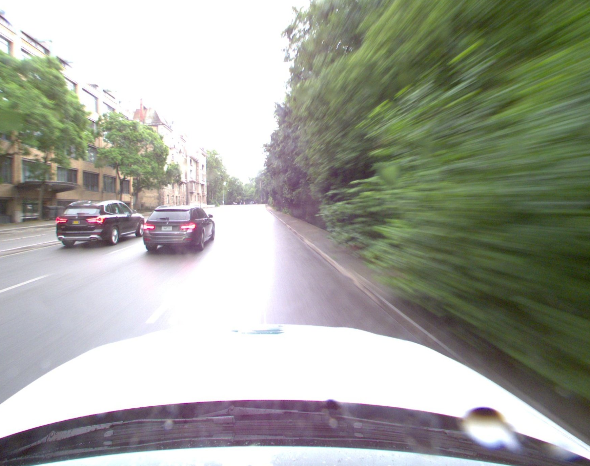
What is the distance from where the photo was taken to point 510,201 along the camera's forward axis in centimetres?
284

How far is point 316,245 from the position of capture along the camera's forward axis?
33.9 ft

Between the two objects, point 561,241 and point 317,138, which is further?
point 317,138

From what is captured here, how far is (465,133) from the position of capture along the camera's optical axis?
154 inches

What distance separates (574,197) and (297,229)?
13214 mm

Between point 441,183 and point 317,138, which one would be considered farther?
point 317,138

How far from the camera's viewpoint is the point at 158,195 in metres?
65.7

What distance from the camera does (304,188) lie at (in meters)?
20.5

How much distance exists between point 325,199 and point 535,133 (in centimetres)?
1087

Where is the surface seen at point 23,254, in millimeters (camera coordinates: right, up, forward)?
(-8399, -679, 9248)

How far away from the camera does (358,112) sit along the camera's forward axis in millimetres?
7754

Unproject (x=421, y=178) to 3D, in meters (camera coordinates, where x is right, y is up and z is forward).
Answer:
(1.44, 0.64, 4.03)

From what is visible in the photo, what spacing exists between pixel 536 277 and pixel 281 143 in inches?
725

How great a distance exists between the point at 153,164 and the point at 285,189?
3041 cm

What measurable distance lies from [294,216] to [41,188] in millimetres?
24141

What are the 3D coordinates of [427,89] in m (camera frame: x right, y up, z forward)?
(1.59, 1.73, 4.11)

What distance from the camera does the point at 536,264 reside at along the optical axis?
2627 mm

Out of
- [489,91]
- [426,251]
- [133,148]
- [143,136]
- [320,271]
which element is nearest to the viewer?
[426,251]

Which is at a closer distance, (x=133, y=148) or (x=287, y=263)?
(x=287, y=263)

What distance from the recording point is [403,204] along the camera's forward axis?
385 centimetres

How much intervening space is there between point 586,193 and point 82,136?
121 ft

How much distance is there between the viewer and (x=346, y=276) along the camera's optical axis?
6686 mm

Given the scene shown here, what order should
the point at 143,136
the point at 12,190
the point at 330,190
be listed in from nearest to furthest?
the point at 330,190
the point at 12,190
the point at 143,136
